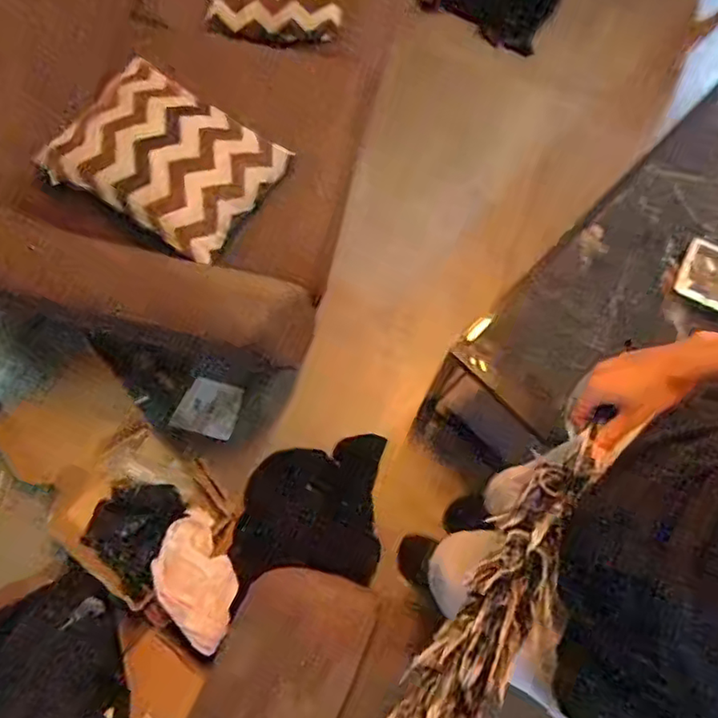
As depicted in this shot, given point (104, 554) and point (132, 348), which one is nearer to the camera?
point (104, 554)

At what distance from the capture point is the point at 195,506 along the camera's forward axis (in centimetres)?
126.8

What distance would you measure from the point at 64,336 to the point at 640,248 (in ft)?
4.111

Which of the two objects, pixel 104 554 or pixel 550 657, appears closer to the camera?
pixel 550 657

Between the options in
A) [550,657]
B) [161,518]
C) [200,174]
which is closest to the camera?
[550,657]

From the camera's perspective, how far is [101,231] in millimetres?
1168

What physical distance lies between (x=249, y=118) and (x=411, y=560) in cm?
115.6

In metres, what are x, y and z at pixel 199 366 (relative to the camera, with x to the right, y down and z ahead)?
(-0.399, 0.019, 1.503)

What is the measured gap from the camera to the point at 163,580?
1.159 meters

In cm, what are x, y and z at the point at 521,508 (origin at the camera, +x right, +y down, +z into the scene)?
(16.3, 15.1, 60.4)

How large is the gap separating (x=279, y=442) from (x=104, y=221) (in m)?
0.673

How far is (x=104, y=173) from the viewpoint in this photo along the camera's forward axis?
3.324 feet

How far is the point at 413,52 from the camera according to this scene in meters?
1.708

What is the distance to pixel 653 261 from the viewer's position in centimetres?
104.3

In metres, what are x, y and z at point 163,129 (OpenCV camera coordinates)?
(-0.330, -0.388, 1.013)

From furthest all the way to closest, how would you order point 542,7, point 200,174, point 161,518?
point 542,7 → point 161,518 → point 200,174

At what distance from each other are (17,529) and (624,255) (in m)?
1.492

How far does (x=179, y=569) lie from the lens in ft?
3.863

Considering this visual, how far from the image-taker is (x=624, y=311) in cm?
98.9

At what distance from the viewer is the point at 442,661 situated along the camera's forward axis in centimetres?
52.0

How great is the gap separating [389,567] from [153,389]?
71.7 centimetres

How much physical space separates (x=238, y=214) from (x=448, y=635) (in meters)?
0.776
